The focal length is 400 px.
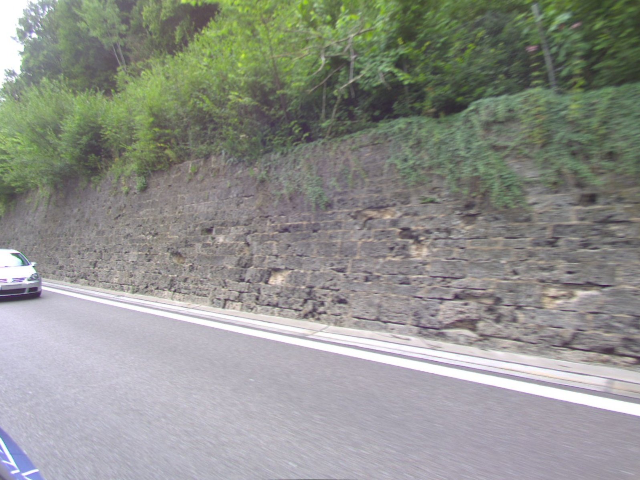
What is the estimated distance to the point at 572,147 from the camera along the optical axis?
5.12m

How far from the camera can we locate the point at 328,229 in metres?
7.48

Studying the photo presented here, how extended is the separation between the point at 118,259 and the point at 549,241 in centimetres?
1267

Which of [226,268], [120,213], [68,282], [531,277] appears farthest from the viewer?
[68,282]

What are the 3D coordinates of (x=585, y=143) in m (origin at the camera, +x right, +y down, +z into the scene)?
(3.36, -1.18, 5.10)

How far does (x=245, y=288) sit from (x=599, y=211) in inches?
249

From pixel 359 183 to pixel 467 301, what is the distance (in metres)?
2.85

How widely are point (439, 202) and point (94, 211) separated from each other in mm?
14564

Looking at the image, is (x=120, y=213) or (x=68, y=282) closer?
(x=120, y=213)

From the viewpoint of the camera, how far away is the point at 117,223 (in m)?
14.0

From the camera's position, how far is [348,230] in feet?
23.5

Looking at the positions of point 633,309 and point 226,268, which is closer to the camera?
point 633,309

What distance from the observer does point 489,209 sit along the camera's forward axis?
225 inches

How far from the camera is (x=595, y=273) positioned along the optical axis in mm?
4738

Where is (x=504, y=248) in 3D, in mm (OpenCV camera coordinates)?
(2449, 112, 5345)

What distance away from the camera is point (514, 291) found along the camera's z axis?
519 centimetres

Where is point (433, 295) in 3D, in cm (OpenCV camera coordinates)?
(166, 80, 591)

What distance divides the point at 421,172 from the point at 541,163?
5.59ft

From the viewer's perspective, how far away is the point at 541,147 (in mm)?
5379

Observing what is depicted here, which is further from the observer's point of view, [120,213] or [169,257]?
[120,213]

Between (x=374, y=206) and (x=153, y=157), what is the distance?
8.70m

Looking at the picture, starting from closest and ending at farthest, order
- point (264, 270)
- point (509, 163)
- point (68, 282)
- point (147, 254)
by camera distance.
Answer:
point (509, 163), point (264, 270), point (147, 254), point (68, 282)

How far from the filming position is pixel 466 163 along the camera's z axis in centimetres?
602
